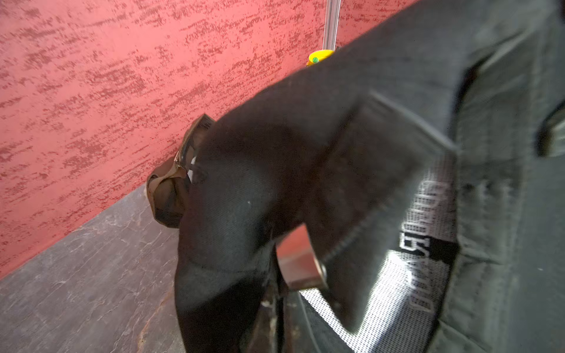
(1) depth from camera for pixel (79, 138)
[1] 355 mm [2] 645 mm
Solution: [1] 355 mm
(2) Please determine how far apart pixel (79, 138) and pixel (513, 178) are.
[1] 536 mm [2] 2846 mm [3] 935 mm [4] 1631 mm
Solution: [1] 536 mm
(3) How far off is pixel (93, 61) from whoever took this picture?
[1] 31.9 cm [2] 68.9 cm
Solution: [1] 31.9 cm
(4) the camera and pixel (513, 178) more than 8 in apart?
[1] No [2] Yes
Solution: [1] No
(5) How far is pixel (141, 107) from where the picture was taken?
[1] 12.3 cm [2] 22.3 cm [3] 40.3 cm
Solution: [3] 40.3 cm
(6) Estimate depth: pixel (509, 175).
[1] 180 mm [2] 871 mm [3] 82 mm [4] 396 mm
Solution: [3] 82 mm
